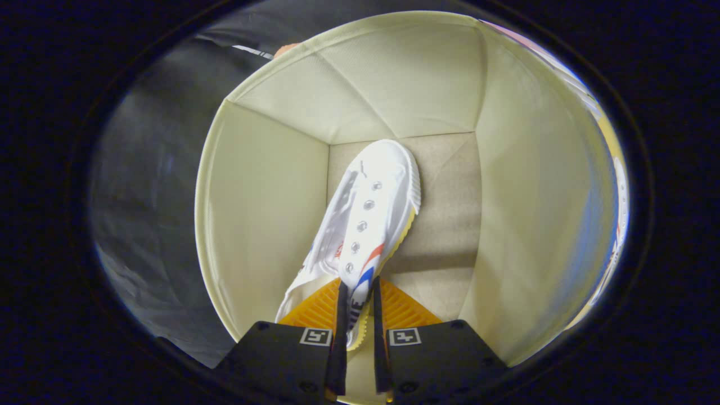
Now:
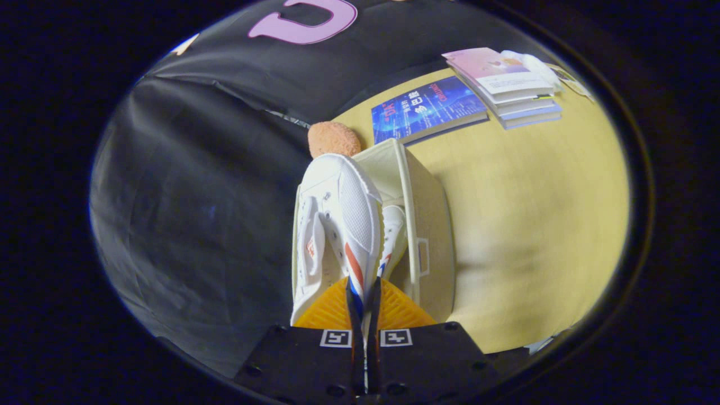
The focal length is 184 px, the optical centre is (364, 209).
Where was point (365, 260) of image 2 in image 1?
moved
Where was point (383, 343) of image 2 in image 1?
on the gripper
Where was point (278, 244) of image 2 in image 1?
hidden
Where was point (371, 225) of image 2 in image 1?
moved
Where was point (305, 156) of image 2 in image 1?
hidden
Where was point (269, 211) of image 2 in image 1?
hidden
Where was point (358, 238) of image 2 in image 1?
moved
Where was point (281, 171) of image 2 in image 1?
hidden
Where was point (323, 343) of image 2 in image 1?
on the gripper
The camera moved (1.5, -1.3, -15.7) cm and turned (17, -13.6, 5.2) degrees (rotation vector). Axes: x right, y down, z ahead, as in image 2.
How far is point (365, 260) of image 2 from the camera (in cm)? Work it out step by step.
Match in image 1: it moved, so can't triangulate
Depth by eye ≈ 11.5 cm
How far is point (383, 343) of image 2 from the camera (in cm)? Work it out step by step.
Match in image 1: it moves with the camera, so can't triangulate
Depth by eye ≈ 5.7 cm
